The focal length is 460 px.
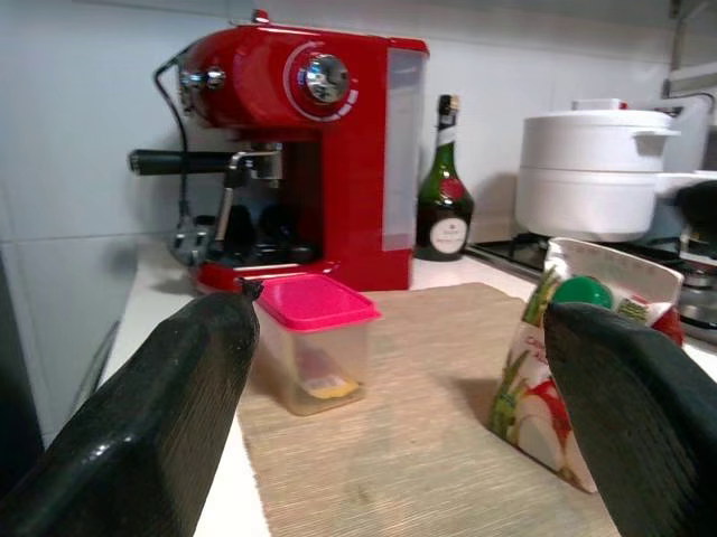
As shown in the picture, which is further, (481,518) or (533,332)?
(533,332)

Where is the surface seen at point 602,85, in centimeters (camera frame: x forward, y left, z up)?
(87.3, -46.8, 36.2)

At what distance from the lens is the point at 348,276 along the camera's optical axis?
0.511m

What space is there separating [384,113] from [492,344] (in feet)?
0.854

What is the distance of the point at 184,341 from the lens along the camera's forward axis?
0.233ft

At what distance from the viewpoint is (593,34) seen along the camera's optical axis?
2.750 feet

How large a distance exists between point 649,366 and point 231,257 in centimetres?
48.9

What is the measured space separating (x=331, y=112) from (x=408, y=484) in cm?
35.6

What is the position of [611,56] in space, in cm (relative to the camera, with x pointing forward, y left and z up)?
(86.5, -48.1, 41.6)

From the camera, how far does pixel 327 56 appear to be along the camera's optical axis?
0.434 m

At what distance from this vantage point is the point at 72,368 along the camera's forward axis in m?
0.622

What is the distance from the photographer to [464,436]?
26.6 cm

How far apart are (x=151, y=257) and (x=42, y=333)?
0.171 metres

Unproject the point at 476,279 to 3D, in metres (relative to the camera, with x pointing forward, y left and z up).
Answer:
(0.603, -0.153, -0.010)

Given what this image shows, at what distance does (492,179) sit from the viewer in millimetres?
817

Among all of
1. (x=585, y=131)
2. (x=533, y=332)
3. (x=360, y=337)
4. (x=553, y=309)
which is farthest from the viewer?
(x=585, y=131)

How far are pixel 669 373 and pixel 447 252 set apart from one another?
619mm

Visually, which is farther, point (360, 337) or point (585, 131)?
point (585, 131)

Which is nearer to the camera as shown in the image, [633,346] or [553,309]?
[633,346]

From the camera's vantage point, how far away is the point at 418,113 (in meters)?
0.506

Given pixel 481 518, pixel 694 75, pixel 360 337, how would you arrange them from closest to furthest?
pixel 481 518 < pixel 360 337 < pixel 694 75

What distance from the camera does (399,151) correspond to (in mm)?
500

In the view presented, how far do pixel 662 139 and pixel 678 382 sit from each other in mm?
662
